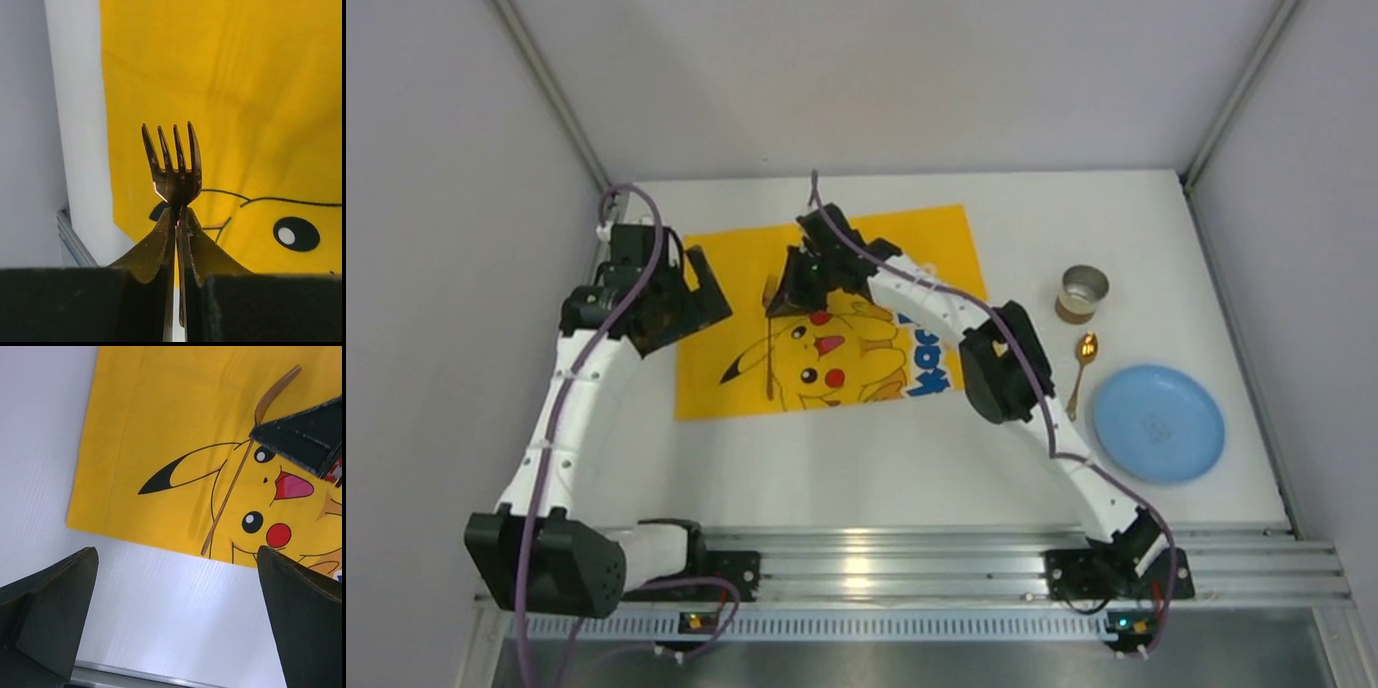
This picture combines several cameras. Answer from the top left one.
The distance from the camera to the spot at (28, 96) comes out to 44.7 centimeters.
Between the spot at (56, 255) and the fork at pixel (180, 185), the greater distance from the camera belongs to the spot at (56, 255).
In this photo, of the spot at (77, 242) and the spot at (48, 117), the one closer to the camera is the spot at (48, 117).
